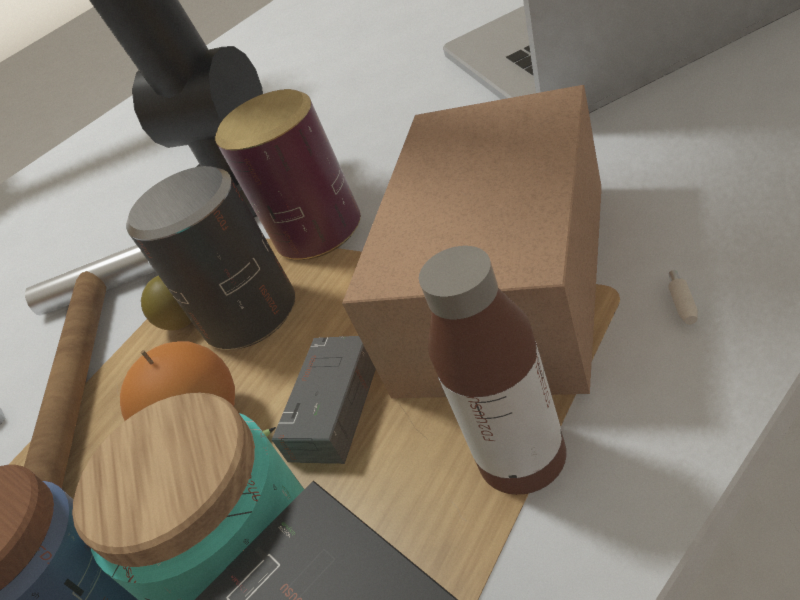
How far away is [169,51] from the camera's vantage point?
21.82 inches

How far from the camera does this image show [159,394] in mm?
417

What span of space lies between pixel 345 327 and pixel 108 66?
11.420 feet

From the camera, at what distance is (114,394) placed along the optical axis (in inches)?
20.60

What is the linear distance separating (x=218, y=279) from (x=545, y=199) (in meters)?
0.214

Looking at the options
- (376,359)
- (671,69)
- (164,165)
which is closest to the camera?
(376,359)

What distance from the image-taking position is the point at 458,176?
17.06 inches

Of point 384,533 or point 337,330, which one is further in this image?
point 337,330

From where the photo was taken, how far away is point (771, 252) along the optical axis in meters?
0.424

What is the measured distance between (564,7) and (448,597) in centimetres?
41.1

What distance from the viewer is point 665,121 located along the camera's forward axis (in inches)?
21.65

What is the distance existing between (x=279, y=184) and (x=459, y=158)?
0.140 metres

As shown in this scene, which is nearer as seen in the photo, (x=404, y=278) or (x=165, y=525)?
(x=165, y=525)

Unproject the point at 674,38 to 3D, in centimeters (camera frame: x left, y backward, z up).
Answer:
(-21.4, -57.1, 20.4)

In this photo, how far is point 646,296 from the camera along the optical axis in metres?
0.430

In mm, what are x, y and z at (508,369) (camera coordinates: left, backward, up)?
(-45, -304, -29)

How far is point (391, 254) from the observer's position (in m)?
0.399
